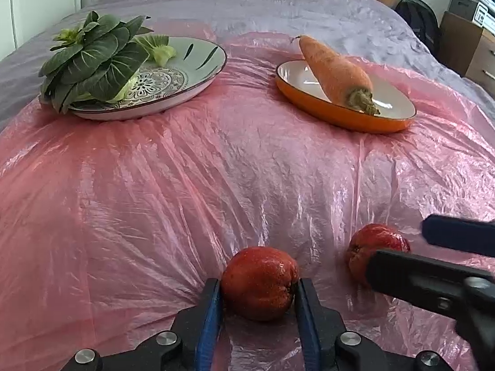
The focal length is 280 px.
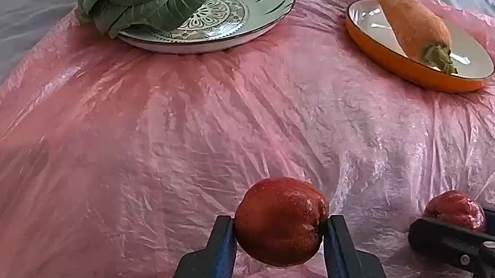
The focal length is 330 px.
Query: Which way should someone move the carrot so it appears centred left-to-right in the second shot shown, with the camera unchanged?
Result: left
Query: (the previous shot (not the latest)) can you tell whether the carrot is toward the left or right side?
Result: right
